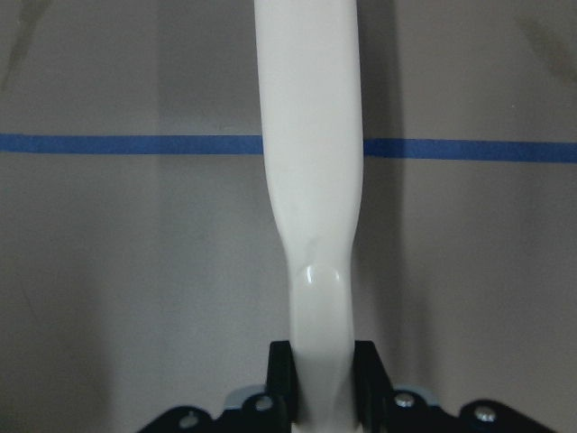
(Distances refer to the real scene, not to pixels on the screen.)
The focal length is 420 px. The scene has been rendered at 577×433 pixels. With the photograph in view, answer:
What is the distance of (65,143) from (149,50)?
0.070 meters

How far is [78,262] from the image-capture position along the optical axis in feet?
0.776

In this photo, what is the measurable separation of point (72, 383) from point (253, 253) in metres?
0.132

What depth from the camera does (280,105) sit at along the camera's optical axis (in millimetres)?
157

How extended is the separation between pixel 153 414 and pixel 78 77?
19.2 cm

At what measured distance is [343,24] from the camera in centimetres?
15.7

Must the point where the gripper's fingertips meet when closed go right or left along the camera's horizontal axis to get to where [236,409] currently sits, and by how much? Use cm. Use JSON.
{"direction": "left", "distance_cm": 2.6}

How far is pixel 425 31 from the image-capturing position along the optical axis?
0.686ft

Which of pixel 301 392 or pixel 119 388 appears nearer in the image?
pixel 301 392

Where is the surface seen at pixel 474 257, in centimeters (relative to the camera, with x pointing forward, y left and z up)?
(21.4, -9.4, -2.1)

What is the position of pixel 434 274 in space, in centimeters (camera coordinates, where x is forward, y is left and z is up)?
(21.7, -7.4, -3.0)

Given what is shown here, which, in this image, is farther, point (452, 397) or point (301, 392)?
point (452, 397)

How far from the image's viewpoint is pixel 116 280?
0.235m

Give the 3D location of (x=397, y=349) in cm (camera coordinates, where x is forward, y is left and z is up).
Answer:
(22.1, -5.6, -7.0)

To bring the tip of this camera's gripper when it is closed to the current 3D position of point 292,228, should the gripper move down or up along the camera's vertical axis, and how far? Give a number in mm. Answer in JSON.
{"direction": "up", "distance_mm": 53}

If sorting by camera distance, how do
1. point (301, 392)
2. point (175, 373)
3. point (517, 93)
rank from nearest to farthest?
point (301, 392) < point (517, 93) < point (175, 373)

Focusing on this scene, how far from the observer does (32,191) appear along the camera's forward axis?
0.236 meters

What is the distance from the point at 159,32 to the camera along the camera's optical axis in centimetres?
22.3

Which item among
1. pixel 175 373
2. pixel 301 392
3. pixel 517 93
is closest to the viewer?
pixel 301 392

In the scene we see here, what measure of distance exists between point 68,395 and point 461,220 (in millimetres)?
239

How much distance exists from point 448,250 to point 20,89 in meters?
0.249

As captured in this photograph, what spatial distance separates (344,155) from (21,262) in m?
0.200

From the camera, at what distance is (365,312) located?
0.222 metres

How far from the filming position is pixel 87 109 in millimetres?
230

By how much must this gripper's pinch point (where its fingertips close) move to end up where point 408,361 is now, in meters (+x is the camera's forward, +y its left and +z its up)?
(0.061, -0.051, -0.019)

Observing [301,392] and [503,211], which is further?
[503,211]

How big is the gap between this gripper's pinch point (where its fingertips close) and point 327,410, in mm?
21
